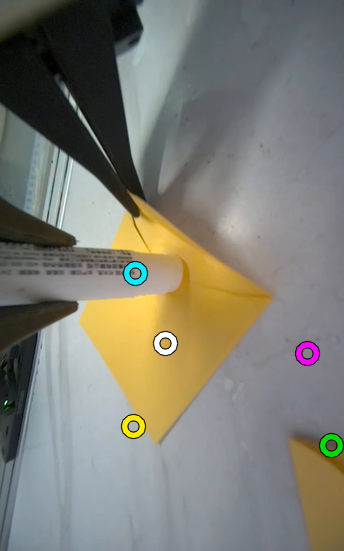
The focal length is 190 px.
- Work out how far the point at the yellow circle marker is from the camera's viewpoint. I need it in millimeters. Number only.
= 129
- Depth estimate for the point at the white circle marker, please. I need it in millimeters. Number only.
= 115
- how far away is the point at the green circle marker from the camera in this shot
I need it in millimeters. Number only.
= 67
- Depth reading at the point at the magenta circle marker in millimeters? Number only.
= 73
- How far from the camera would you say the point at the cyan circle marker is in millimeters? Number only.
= 92
